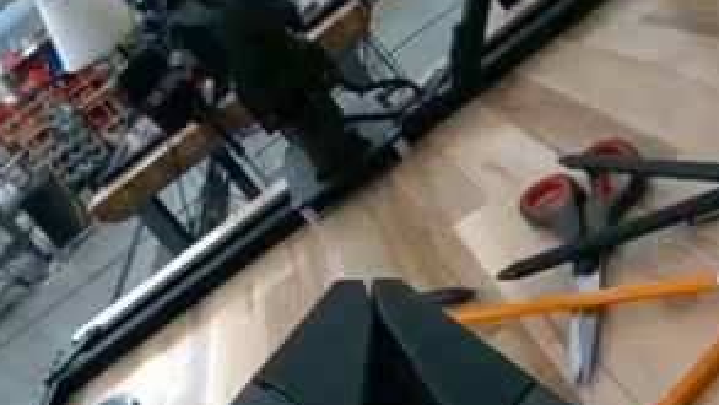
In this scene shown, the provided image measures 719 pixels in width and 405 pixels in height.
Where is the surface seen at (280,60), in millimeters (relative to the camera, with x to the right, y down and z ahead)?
(-72, -129, 713)

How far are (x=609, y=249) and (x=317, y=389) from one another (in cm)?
38.9

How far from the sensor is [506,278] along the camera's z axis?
467 mm

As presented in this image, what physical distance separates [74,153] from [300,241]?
15.509ft

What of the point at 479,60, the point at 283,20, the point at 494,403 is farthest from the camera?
the point at 479,60

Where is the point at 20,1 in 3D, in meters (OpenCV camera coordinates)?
(-2.107, -1.251, 4.772)

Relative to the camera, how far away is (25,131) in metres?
4.948

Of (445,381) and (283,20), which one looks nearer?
(445,381)

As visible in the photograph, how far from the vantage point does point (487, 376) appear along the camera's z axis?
0.077m

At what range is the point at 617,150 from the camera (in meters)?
0.503

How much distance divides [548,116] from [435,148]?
123 millimetres

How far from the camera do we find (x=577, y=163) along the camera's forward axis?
50.2cm

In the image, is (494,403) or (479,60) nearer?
(494,403)

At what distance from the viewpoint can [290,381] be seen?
0.245 ft

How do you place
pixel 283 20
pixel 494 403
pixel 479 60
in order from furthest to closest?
pixel 479 60
pixel 283 20
pixel 494 403

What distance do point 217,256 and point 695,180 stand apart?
0.521 meters

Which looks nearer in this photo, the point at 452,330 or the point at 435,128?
the point at 452,330

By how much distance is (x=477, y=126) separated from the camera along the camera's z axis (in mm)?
698

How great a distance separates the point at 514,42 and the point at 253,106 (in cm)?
25.3

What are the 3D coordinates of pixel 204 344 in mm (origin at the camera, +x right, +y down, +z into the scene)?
(-134, 122, 681)

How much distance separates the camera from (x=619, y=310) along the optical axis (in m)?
0.397

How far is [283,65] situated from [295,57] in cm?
1.4

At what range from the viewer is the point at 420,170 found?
2.296 feet
